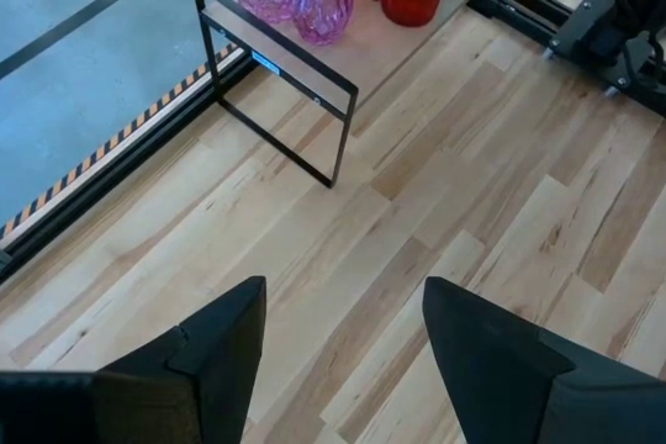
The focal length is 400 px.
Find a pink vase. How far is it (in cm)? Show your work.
Pixel: (324, 24)
Edges: (295, 22), (347, 22)
Span in the image = 347 - 295 = 52 px
True span ≈ 5.1 cm
Depth = focal length * true span / span in the image = 400 * 5.1 / 52 = 39.2 cm
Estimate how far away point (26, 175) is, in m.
1.426
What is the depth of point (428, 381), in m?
0.433
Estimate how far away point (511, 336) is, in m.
0.072
